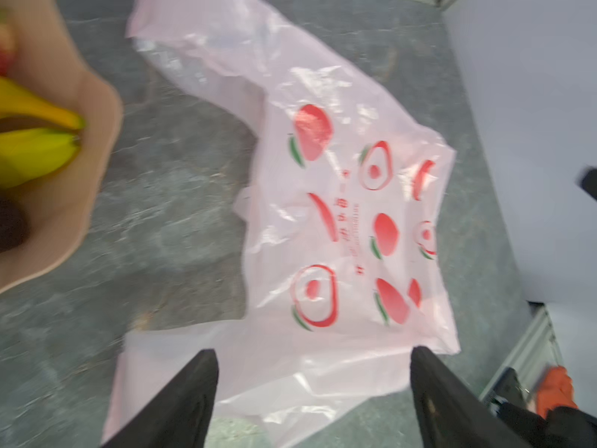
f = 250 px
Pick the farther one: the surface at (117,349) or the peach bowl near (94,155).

surface at (117,349)

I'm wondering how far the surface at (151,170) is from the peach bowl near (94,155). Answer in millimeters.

63

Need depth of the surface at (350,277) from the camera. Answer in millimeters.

275

